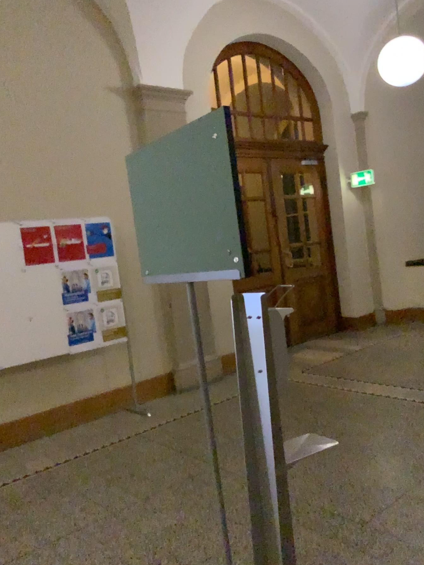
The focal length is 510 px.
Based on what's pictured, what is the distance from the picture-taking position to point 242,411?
163 cm

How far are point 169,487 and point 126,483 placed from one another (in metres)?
0.33

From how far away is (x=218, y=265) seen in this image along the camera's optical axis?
1.25m

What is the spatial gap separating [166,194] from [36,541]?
7.70 feet

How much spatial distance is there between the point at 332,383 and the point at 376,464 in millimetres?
1735

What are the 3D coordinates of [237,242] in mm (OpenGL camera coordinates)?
(61, 95, -1194)

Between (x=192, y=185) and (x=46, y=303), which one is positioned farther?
(x=46, y=303)

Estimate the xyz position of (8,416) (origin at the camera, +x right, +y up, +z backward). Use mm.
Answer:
(-1797, -1187, -4464)

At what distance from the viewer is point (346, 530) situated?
257 centimetres

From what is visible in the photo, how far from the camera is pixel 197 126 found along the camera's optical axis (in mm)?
1269

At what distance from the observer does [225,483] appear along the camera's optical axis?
3.10m

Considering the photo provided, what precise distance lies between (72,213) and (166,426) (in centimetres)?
219

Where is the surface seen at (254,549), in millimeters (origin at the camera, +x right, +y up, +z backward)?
(189, -1194, -2285)

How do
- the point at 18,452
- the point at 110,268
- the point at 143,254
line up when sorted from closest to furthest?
1. the point at 143,254
2. the point at 18,452
3. the point at 110,268

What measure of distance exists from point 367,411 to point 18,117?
4.03 metres

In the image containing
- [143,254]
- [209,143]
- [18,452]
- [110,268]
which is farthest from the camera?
[110,268]

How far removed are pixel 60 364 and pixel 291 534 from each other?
329cm

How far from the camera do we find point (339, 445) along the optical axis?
358 centimetres

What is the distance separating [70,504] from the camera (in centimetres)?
319

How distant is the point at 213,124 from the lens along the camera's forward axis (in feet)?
3.97

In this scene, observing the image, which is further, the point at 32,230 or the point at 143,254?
the point at 32,230

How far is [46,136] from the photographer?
15.9 ft

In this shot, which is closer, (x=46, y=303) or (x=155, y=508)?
(x=155, y=508)
